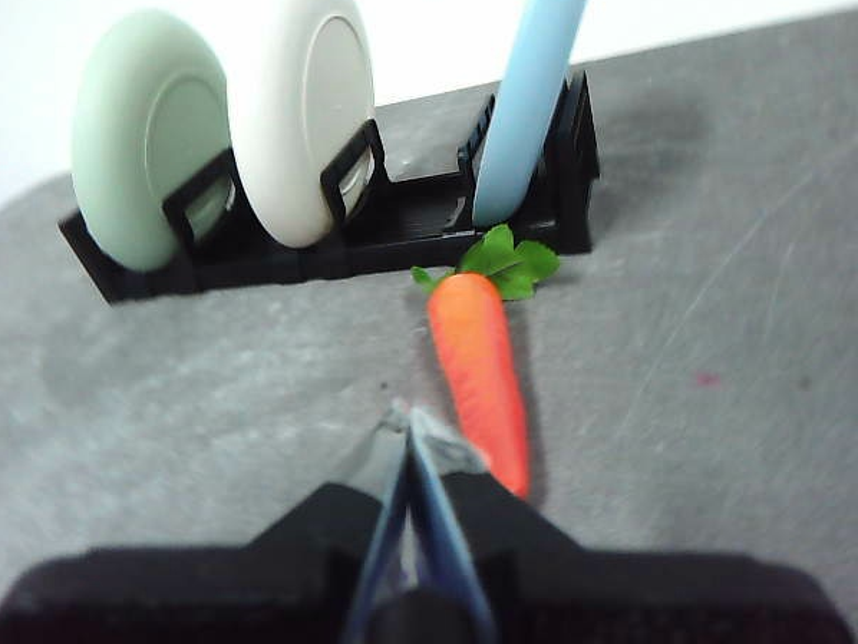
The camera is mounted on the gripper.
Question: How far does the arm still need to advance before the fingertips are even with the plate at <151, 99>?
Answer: ~34 centimetres.

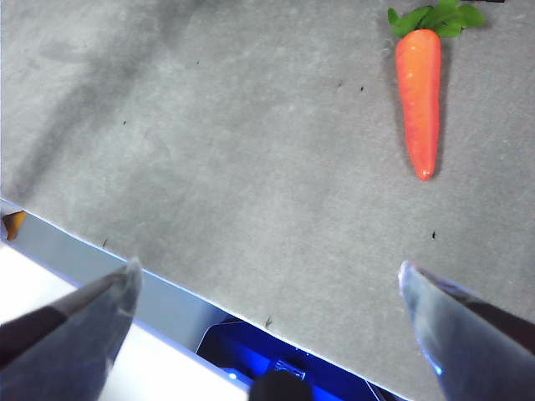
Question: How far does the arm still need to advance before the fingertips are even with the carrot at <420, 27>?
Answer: ~27 centimetres.

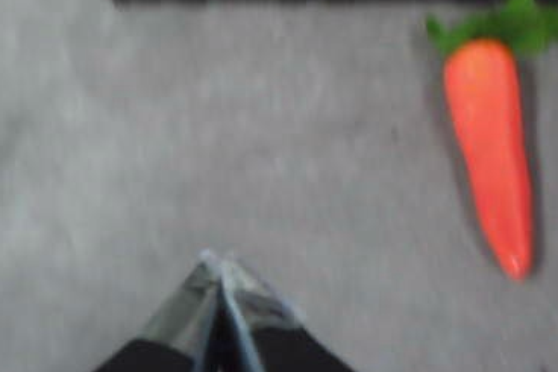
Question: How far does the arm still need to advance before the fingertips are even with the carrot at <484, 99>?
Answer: ~25 centimetres.

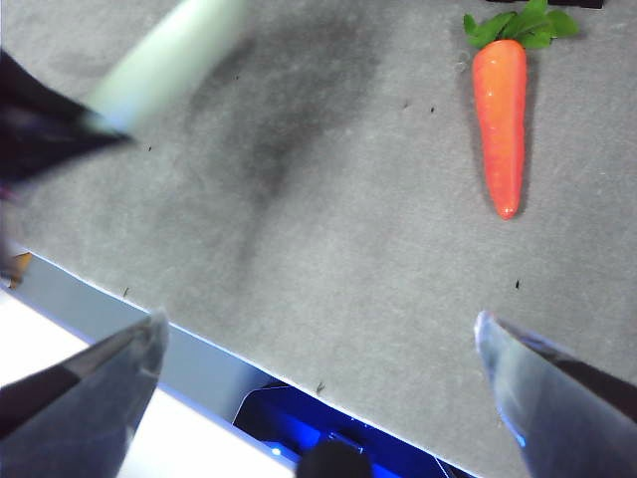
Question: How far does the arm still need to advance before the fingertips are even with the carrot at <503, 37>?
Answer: ~27 centimetres.

